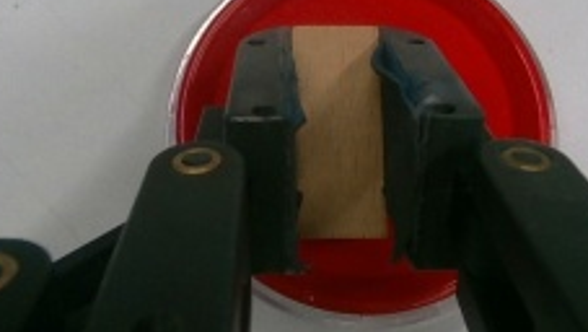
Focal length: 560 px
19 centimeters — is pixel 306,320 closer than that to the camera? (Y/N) Y.
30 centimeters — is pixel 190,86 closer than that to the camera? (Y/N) Y.
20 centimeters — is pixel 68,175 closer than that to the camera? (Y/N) Y.
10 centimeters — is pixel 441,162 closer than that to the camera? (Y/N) Y.
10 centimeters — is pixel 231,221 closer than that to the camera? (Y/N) Y.
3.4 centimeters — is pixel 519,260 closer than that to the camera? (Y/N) N.
